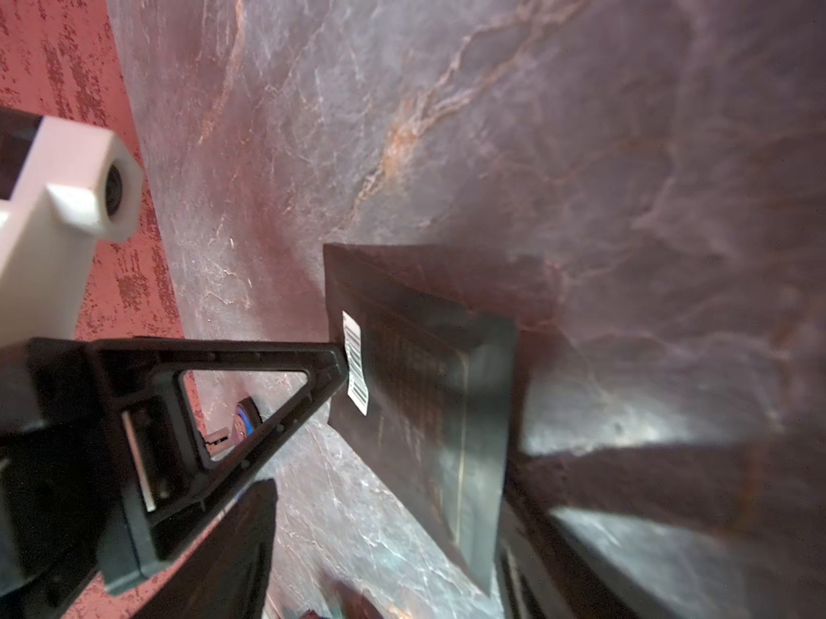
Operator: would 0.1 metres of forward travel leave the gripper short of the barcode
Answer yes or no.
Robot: no
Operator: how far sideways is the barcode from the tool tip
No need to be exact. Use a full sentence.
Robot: For the fingers to line up with the barcode, the hand should shift 0.01 metres left.
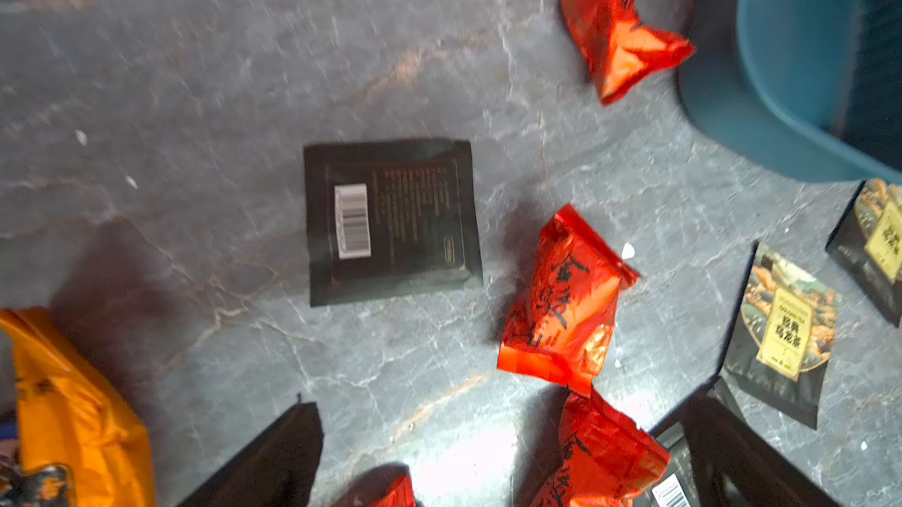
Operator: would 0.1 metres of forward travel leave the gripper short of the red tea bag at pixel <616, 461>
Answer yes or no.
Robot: no
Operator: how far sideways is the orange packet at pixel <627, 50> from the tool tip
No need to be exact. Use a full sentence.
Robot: For the fingers to line up with the orange packet at pixel <627, 50>, the hand should shift 0.07 metres right.
